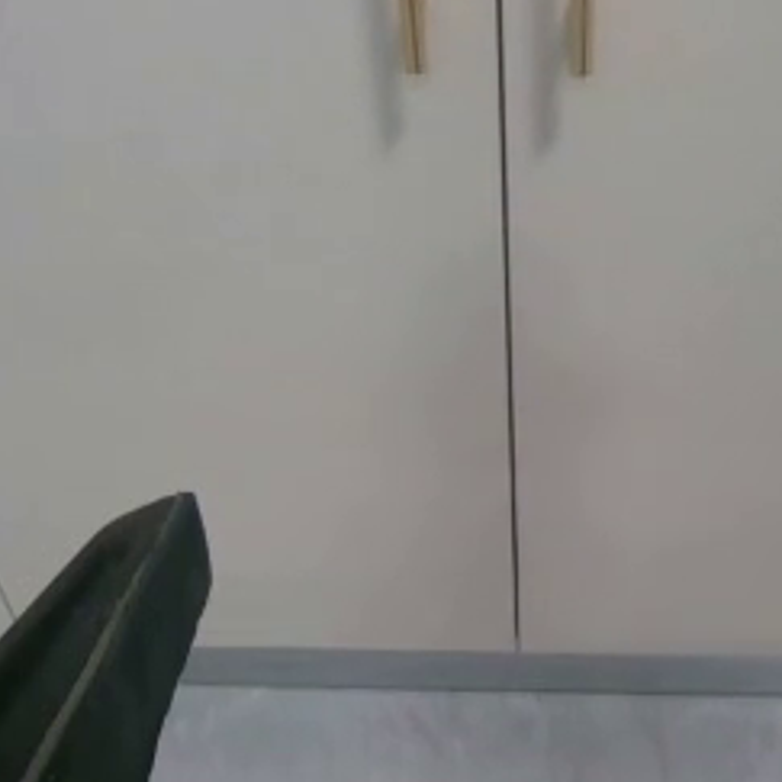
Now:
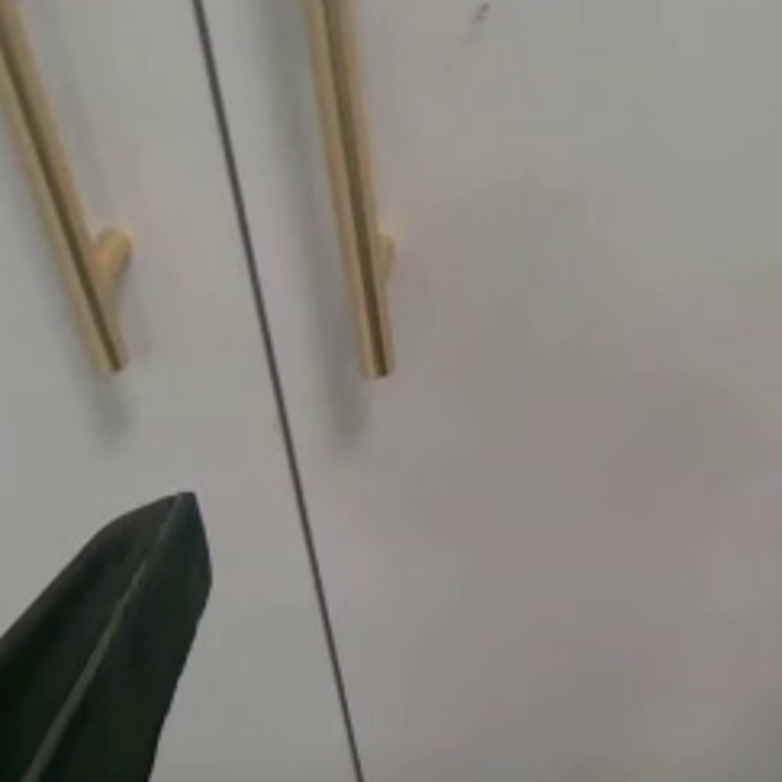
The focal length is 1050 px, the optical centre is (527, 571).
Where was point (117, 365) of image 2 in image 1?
[416, 67]
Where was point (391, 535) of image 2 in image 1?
[561, 215]
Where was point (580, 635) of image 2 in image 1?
[677, 300]
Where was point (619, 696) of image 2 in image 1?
[700, 355]
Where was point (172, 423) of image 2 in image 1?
[435, 127]
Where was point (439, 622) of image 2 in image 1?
[585, 289]
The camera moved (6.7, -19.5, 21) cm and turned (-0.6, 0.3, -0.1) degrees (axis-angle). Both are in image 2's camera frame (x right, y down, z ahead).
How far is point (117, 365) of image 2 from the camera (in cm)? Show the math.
In image 1: (416, 67)
Lens distortion: small
With the camera's turn undone = (416, 67) rotated by (0.6, -0.3, 0.1) degrees = (411, 53)
Parallax in y = 53 - 365 = -312 px
Pixels from centre = 53 - 571 = -518 px
Depth = (focal length * move down - pixels from centre * move ahead) / parallax = (1050 * (-19.5) - (-518) * 21) / (-312) = (-20475 - (-10878)) / (-312) = -9597 / (-312) = 30.8 cm
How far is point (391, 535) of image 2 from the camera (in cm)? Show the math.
In image 1: (561, 215)
Lens distortion: small
With the camera's turn undone = (561, 215) rotated by (0.6, -0.3, 0.1) degrees = (556, 203)
Parallax in y = 203 - 535 = -332 px
Pixels from centre = 203 - 571 = -368 px
Depth = (focal length * move down - pixels from centre * move ahead) / parallax = (1050 * (-19.5) - (-368) * 21) / (-332) = (-20475 - (-7728)) / (-332) = -12747 / (-332) = 38.4 cm
